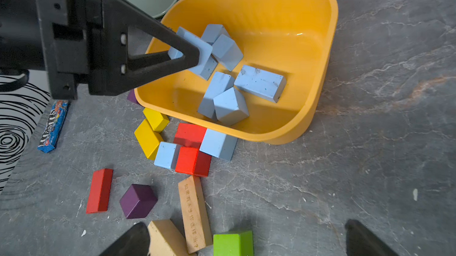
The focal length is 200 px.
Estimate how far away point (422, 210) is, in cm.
16.3
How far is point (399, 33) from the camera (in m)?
0.214
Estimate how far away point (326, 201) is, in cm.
19.3
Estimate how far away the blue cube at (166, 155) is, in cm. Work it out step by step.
Physical size ≈ 2.9 cm
Edge pixels: (164, 167), (170, 143)
Size in pixels = sqrt((170 - 164)^2 + (167 - 143)^2) = 25 px
Distance from the camera = focal length * physical size / size in pixels = 200 * 2.9 / 25 = 23.2 cm
